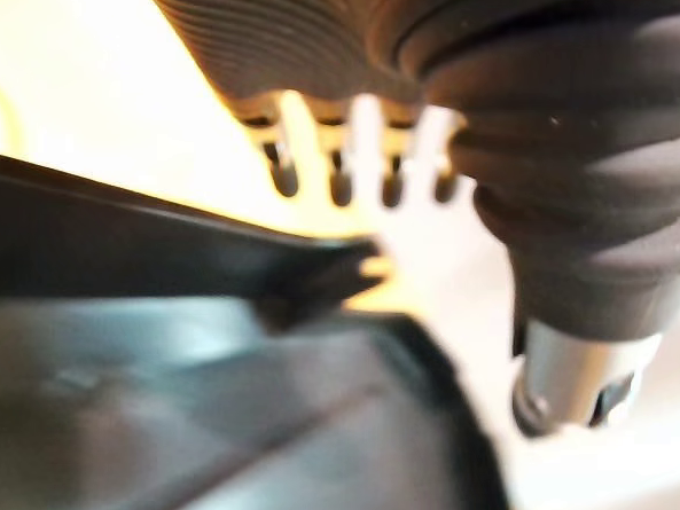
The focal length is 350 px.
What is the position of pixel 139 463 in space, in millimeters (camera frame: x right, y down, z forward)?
(-46, 48, 79)

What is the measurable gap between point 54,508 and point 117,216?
59 mm

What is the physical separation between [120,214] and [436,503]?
0.139 metres

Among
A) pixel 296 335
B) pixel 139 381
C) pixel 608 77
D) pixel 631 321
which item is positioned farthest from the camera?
pixel 296 335

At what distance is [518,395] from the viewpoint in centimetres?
9.3

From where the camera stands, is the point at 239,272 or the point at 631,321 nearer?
the point at 631,321

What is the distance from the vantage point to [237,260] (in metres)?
0.107

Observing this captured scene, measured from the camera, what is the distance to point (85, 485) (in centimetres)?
7.1

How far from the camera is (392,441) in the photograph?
0.132 meters

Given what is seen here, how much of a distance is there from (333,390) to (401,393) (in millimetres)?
31

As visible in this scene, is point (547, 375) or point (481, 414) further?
point (481, 414)

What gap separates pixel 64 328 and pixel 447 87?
0.345ft

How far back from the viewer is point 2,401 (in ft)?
0.243

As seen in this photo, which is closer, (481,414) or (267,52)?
(267,52)

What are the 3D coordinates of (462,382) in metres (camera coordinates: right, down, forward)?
(0.068, 0.070, 0.187)

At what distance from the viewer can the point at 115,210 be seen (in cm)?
7.7

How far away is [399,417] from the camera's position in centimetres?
14.2

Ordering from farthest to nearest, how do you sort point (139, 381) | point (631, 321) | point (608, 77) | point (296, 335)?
point (296, 335) > point (139, 381) > point (631, 321) > point (608, 77)

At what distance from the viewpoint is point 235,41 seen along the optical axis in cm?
8.2

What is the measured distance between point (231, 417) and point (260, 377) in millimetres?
18

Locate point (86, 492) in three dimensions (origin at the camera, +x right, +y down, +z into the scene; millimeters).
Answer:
(-52, 49, 70)

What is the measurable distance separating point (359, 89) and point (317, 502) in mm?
116

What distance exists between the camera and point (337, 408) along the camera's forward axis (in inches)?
5.38
